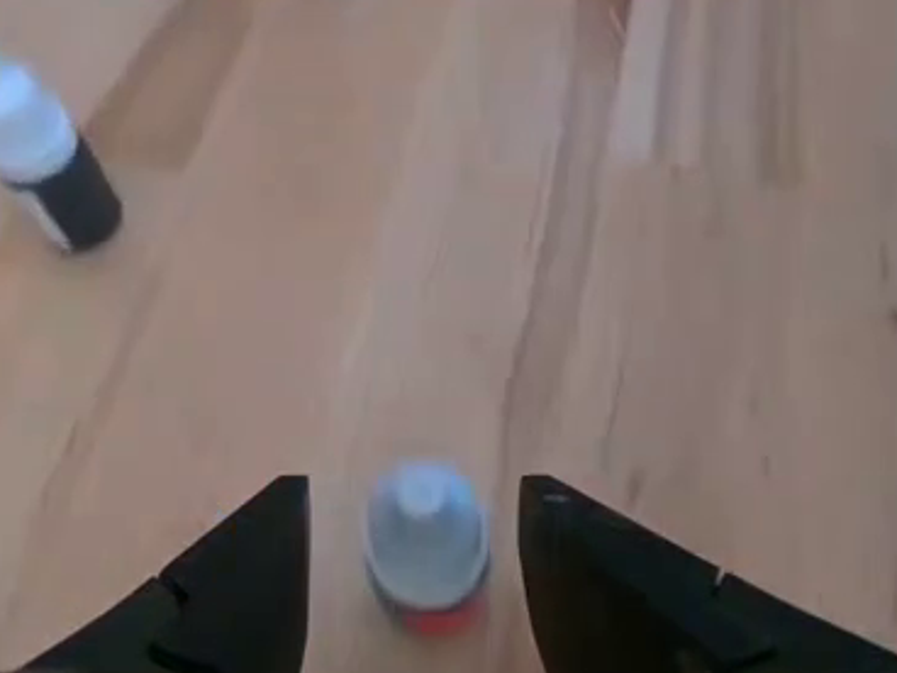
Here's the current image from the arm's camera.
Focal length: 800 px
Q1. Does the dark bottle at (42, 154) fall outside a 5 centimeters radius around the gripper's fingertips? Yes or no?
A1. yes

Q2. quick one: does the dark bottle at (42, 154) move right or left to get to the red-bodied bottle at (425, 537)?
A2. right

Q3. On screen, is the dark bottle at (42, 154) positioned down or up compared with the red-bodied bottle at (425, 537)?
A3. up

